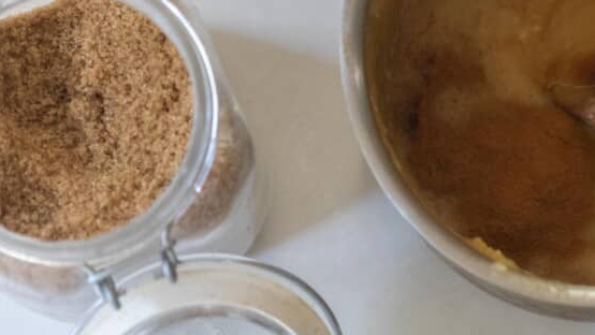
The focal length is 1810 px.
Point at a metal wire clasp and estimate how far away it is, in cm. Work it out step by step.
Position in the image: (112, 286)
Endpoints: (97, 291), (174, 252)
Apparent size = √((174 − 97)² + (291 − 252)²) = 86 px
Real size ≈ 2.7 cm
Distance = focal length × real size ÷ apparent size = 1810 × 2.7 ÷ 86 = 56.8 cm
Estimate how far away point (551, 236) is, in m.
0.623
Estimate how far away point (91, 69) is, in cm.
58.1
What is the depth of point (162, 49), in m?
0.582
